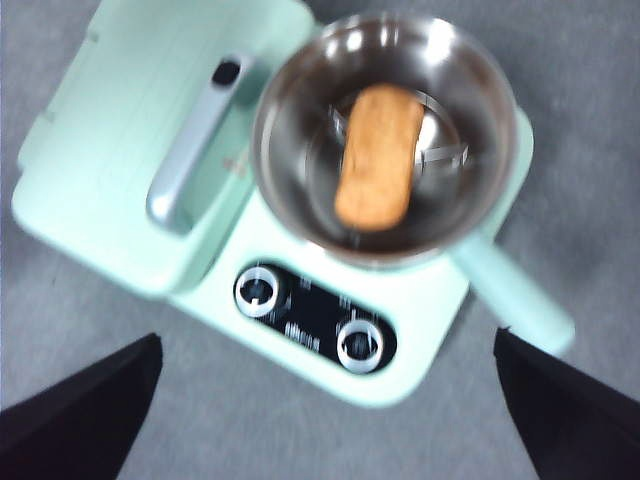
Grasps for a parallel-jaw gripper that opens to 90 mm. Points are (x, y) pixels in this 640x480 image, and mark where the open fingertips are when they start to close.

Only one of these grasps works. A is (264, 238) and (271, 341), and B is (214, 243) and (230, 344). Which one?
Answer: A

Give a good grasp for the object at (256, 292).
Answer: [[265, 251], [265, 328]]

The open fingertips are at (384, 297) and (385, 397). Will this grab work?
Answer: No

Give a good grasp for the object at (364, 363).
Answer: [[328, 325], [393, 365]]

